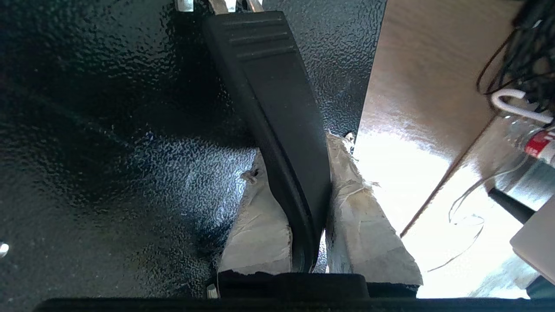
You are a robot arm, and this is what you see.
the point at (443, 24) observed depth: 50.3 centimeters.
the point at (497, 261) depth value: 134.3 centimeters.
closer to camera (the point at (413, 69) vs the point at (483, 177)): The point at (413, 69).
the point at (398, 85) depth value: 53.1 centimeters.
